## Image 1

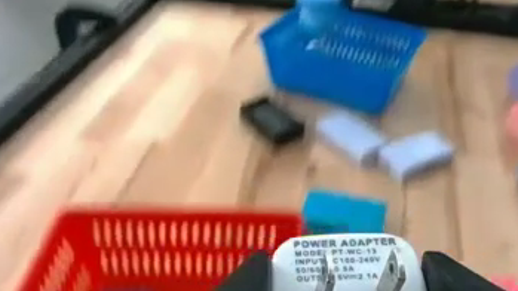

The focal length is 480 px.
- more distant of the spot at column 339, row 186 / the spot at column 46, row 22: the spot at column 46, row 22
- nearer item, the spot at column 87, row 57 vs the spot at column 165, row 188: the spot at column 165, row 188
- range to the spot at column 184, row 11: 69.6 cm
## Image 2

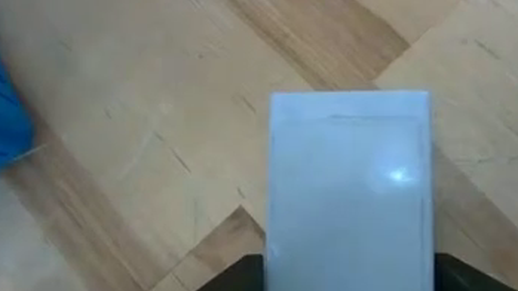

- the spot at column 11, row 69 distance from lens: 13.1 cm
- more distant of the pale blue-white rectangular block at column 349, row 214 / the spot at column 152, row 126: the spot at column 152, row 126
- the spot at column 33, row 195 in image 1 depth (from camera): 40.3 cm
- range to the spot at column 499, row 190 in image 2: 9.8 cm
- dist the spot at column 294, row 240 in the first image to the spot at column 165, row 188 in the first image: 31.6 cm
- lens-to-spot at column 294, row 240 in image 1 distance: 10.3 cm
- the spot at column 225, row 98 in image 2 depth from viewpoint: 11.6 cm
